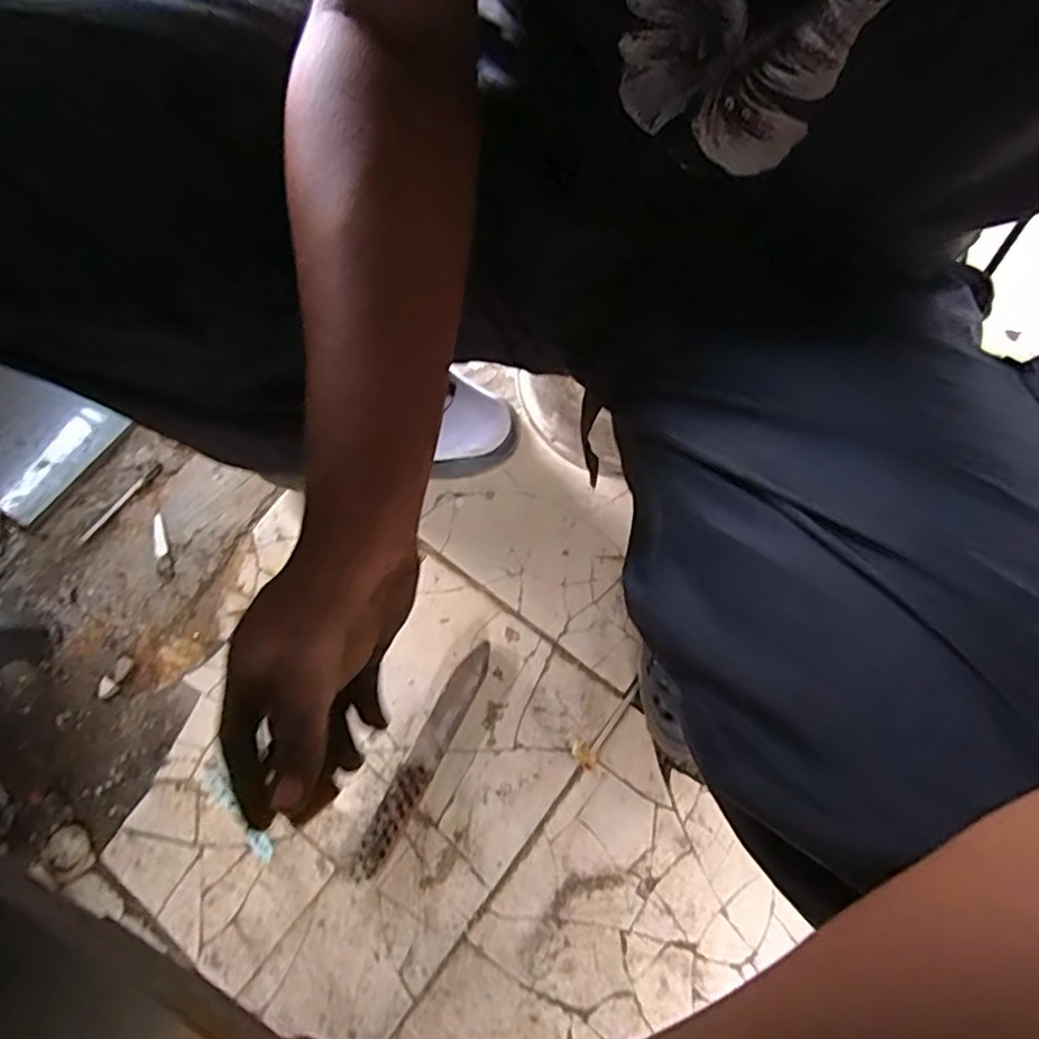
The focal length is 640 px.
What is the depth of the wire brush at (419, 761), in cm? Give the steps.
Edge pixels: (487, 642), (357, 881)
Physical size across the view: about 24.8 cm
Size in pixels = sqrt((487 - 357)^2 + (881 - 642)^2) = 272 px
Distance = focal length * physical size / size in pixels = 640 * 24.8 / 272 = 58.4 cm
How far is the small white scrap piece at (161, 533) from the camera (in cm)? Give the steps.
Edge pixels: (158, 512), (162, 558)
Physical size across the view: about 4.9 cm
Size in pixels = sqrt((162 - 158)^2 + (558 - 512)^2) = 46 px
Distance = focal length * physical size / size in pixels = 640 * 4.9 / 46 = 68.2 cm
